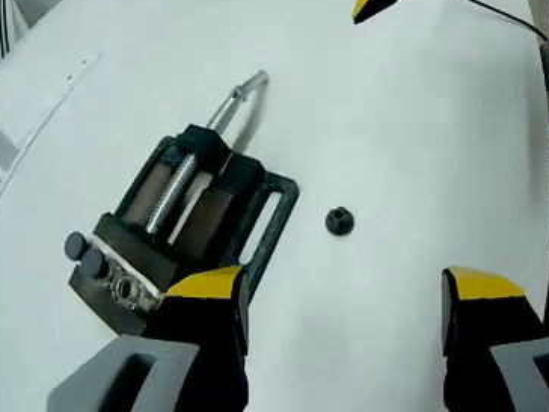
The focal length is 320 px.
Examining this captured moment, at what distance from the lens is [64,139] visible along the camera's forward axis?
0.331 m

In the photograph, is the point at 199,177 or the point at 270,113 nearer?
the point at 199,177

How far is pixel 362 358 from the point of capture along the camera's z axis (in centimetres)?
17.0

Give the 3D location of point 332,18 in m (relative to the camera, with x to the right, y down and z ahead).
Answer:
(0.060, -0.209, 0.310)

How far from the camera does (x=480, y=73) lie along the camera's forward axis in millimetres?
231

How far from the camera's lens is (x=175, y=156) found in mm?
233

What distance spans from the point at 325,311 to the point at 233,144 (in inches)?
5.93

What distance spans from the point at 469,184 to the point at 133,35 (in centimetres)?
48.1

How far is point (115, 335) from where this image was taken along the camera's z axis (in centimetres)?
21.1

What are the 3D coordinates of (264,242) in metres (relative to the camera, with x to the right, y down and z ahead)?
(-0.007, 0.024, 0.212)

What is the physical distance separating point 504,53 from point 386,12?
0.470 feet

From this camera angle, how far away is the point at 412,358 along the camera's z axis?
162 millimetres

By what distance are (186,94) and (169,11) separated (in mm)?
227

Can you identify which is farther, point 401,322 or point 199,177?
point 199,177

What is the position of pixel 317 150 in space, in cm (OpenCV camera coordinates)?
(3.3, -4.2, 23.9)

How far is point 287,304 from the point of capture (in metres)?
0.195

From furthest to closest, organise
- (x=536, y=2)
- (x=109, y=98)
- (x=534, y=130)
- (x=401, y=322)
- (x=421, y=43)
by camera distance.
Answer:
1. (x=536, y=2)
2. (x=109, y=98)
3. (x=421, y=43)
4. (x=534, y=130)
5. (x=401, y=322)

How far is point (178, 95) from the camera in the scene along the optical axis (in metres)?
0.307

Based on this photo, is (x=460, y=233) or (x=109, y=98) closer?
(x=460, y=233)

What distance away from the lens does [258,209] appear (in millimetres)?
224

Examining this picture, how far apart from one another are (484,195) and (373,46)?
0.185 metres

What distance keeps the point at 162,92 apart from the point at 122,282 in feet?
0.725

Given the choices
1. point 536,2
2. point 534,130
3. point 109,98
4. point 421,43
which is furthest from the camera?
point 536,2
